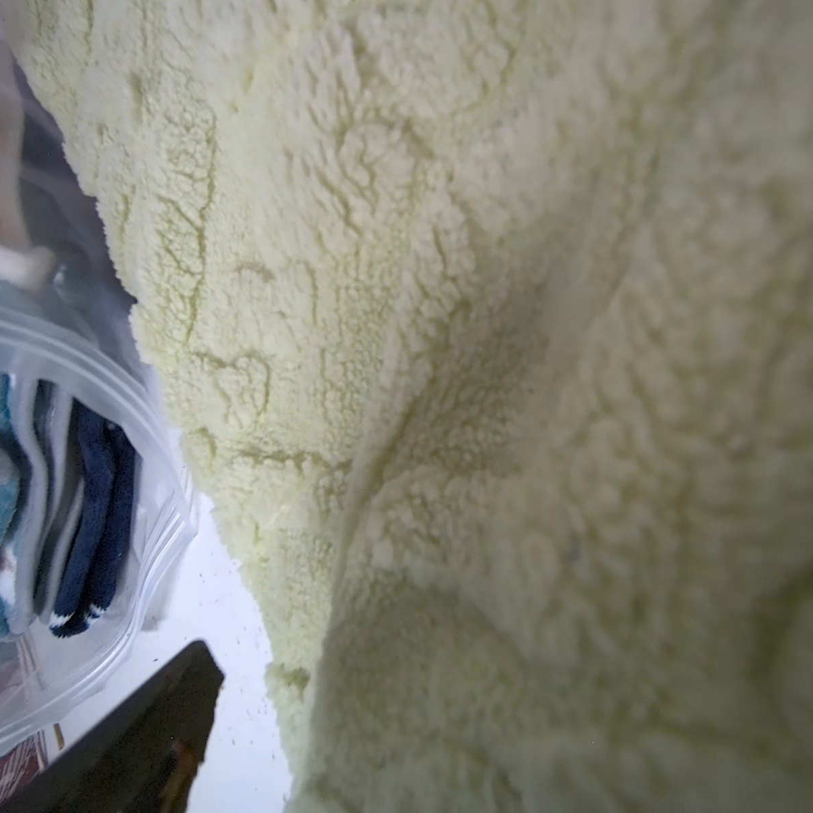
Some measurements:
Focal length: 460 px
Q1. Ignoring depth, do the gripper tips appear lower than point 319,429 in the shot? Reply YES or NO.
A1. YES

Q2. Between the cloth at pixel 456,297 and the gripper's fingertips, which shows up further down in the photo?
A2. the gripper's fingertips

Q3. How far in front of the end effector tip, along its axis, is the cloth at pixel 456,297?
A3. about 2.0 centimeters

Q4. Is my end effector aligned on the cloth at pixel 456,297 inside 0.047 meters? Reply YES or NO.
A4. NO

